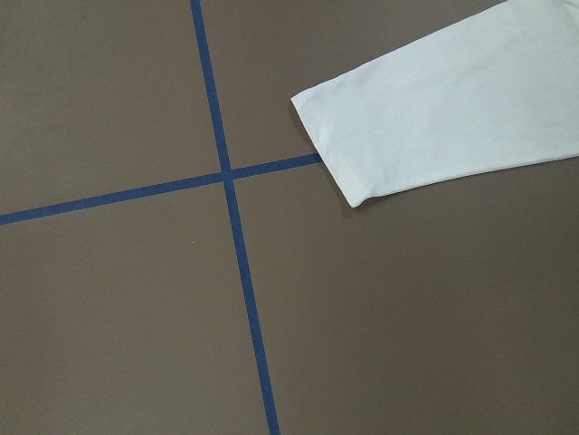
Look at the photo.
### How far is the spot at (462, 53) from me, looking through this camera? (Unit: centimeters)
About 42.8 centimeters.

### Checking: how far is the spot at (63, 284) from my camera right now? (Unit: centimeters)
41.8 centimeters, roughly.

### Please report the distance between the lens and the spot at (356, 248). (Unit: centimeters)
I'd estimate 41.5 centimeters.

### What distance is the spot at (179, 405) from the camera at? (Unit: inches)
About 16.0 inches from the camera.

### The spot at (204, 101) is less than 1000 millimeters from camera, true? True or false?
true

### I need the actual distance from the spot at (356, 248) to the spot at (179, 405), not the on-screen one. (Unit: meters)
Straight line: 0.230 meters.

